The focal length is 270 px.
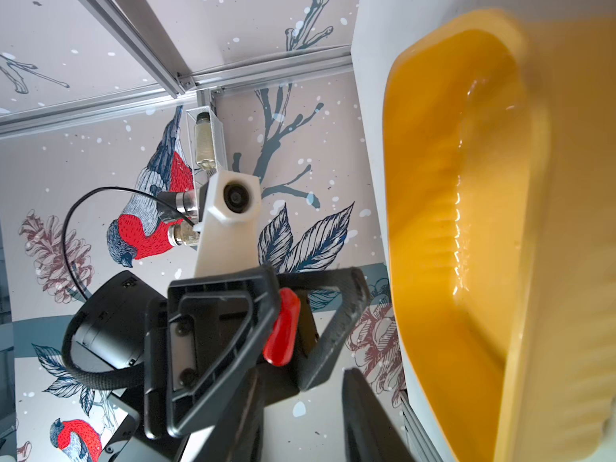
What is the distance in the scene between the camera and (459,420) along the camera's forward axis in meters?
0.196

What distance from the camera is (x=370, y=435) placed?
6.6 cm

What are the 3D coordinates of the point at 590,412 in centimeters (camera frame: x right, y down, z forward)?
(13.5, 8.1, 13.4)

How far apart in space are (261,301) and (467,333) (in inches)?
8.69

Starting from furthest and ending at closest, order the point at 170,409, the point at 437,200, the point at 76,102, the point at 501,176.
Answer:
1. the point at 76,102
2. the point at 437,200
3. the point at 501,176
4. the point at 170,409

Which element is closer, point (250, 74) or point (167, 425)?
point (167, 425)

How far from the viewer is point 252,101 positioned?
2.026 ft

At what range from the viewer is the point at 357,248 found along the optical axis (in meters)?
0.615

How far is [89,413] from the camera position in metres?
0.645

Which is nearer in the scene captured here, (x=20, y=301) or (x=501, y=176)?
(x=501, y=176)

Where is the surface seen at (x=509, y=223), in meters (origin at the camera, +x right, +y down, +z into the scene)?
(0.136, -0.005, 0.187)

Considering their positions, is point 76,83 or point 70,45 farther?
point 76,83

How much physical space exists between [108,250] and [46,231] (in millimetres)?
171

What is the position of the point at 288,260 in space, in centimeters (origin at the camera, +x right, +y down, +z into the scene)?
(-4.6, 6.3, 62.4)

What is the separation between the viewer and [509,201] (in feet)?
0.603

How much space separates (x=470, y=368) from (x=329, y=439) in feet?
1.785

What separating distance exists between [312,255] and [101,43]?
0.558 meters

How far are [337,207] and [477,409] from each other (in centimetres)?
45.5

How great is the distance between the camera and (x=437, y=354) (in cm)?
24.2

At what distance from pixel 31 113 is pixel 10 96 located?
0.072 metres

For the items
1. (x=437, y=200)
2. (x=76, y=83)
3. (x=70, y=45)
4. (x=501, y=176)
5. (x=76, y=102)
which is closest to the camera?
(x=501, y=176)

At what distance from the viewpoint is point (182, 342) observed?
0.131m

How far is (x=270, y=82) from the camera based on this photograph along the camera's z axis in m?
0.615
